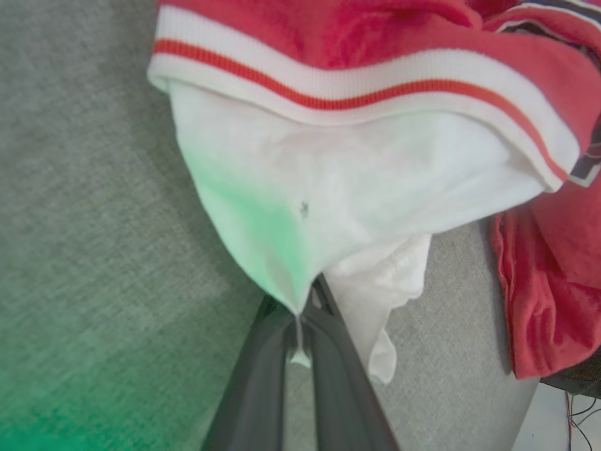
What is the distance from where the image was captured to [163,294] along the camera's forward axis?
0.078m

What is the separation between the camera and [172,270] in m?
0.079

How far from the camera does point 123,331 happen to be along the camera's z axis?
74 mm

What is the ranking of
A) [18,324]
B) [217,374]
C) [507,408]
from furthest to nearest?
[507,408]
[217,374]
[18,324]

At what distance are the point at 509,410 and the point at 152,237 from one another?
23.2cm

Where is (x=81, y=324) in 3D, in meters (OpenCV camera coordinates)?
(-0.050, 0.022, 0.069)

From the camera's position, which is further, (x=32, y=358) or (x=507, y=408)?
(x=507, y=408)

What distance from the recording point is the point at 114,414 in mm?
74

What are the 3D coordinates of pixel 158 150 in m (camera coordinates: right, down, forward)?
(-0.037, -0.019, 0.079)

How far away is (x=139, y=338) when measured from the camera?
0.075 metres

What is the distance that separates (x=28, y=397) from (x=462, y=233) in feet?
0.548

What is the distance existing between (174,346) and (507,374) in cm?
19.8

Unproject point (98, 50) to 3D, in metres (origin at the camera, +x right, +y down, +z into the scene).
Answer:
(-0.050, -0.043, 0.073)

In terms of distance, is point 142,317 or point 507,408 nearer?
point 142,317

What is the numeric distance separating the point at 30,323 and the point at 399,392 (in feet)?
0.406

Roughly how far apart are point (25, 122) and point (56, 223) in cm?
2.3

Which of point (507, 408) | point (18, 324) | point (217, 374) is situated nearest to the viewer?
point (18, 324)

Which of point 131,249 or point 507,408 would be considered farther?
point 507,408

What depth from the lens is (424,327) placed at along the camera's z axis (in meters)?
0.133

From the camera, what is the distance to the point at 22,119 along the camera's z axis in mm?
65

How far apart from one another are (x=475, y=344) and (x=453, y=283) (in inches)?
1.62

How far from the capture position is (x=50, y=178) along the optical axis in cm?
6.7

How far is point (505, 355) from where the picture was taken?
18.1 cm
